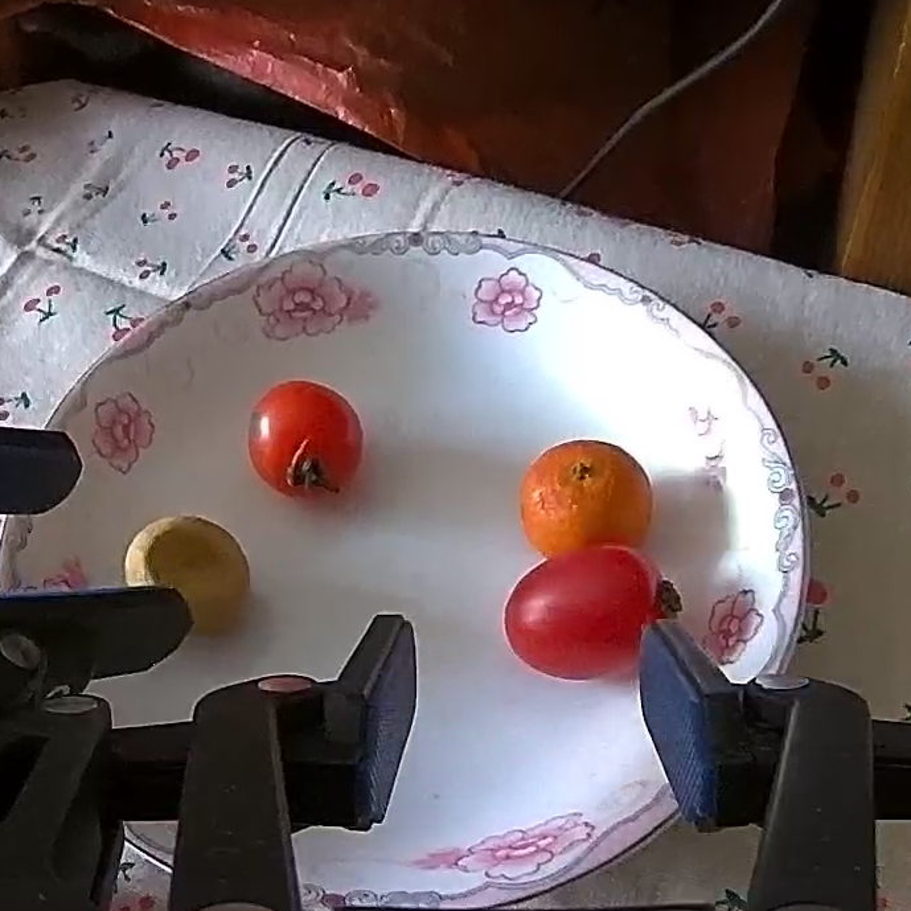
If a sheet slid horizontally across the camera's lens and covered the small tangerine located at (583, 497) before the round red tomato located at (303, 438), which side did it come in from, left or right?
right

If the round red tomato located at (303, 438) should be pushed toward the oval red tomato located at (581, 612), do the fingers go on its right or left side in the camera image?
left

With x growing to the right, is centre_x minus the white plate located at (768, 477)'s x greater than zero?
no

